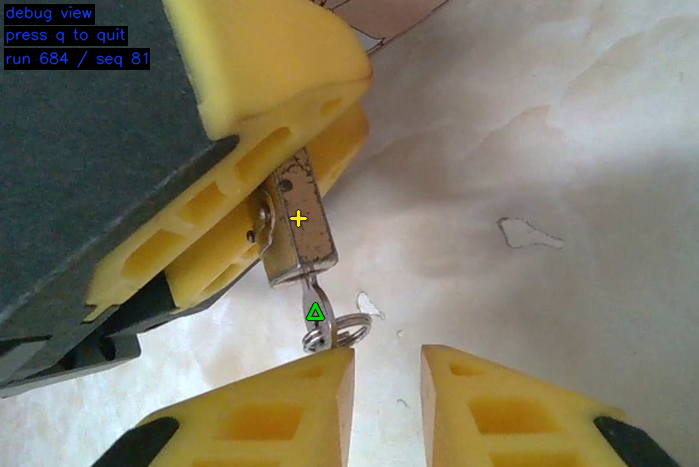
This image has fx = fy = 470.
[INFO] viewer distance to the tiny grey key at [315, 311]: 99 millimetres
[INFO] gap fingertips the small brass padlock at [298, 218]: 35 millimetres
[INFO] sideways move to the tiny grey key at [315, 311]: 15 millimetres to the left
